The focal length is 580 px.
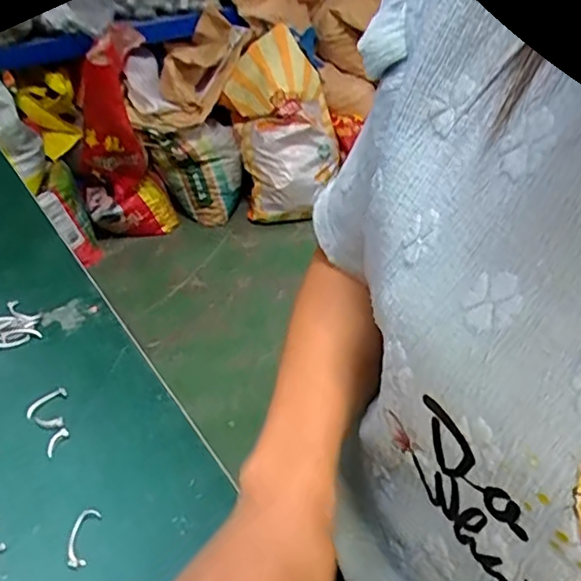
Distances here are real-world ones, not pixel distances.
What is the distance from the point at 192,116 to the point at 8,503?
158.1 centimetres

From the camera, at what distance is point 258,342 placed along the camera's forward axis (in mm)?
1491

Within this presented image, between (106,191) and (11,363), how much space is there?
1411mm

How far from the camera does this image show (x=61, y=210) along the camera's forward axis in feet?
5.637

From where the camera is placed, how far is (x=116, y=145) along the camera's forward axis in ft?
5.382

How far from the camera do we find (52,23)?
162.3 cm

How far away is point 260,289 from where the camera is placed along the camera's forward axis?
168.0 cm

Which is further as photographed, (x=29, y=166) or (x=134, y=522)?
(x=29, y=166)

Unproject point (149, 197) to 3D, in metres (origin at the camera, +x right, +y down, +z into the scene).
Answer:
(-0.459, -0.303, 1.872)

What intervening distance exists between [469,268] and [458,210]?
25mm

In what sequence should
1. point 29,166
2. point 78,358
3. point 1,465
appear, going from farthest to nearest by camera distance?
point 29,166, point 78,358, point 1,465

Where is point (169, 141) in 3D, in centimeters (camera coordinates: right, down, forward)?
(-38.5, -47.5, 183.7)

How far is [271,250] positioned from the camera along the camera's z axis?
1803 millimetres

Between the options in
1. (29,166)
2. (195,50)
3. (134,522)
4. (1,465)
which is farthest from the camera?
(195,50)

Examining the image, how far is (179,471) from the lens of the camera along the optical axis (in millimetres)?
360

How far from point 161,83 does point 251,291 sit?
0.737m

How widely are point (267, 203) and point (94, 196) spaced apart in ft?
1.794

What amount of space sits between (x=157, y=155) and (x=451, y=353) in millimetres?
1711

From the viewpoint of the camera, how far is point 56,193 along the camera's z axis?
5.618 ft

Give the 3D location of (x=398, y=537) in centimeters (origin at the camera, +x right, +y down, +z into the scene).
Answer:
(6.3, 14.4, 33.6)

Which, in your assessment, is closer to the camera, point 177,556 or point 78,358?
point 177,556

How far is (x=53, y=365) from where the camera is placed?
1.408 feet
